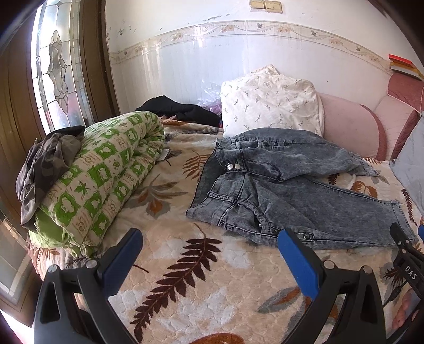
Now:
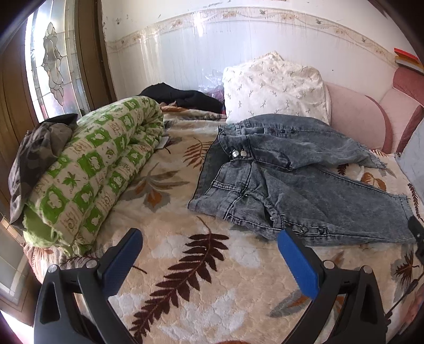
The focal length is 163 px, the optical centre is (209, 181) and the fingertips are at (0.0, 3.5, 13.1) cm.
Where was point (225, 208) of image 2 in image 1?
[219, 216]
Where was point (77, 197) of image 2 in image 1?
[87, 204]
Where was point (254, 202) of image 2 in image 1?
[244, 211]
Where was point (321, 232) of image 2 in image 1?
[306, 237]
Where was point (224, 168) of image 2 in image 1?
[219, 180]
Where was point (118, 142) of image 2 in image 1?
[123, 155]
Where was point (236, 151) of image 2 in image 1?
[230, 164]
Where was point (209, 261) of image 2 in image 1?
[203, 262]
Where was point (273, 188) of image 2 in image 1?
[263, 198]
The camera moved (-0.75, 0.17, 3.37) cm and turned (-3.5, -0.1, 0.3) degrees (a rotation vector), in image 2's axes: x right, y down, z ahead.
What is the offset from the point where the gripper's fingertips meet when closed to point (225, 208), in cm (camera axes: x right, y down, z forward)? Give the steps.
In image 1: (219, 216)
Lens distortion: small
With the camera's turn undone = (219, 216) rotated by (3.5, 0.1, -0.3) degrees = (219, 206)
Shift in x = 219 − 225 = -6 px, too small to triangulate
Depth ≈ 24.8 cm
Right of the camera ≈ 2.6 cm
Down from the camera ≈ 4.2 cm
Offset = (right, down, depth) − fingertips = (2.6, 4.2, 24.8) − (0.0, 3.5, 13.1) = (2.6, 0.7, 11.7) cm
Between the fingers? no
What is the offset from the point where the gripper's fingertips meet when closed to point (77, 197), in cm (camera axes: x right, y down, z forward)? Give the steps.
In image 1: (87, 204)
Lens distortion: too large to triangulate
Depth ≈ 17.1 cm
Right of the camera ≈ -18.4 cm
Down from the camera ≈ 2.2 cm
Offset = (right, down, depth) − fingertips = (-18.4, 2.2, 17.1) − (0.0, 3.5, 13.1) = (-18.4, -1.3, 4.0) cm
Between the fingers? no
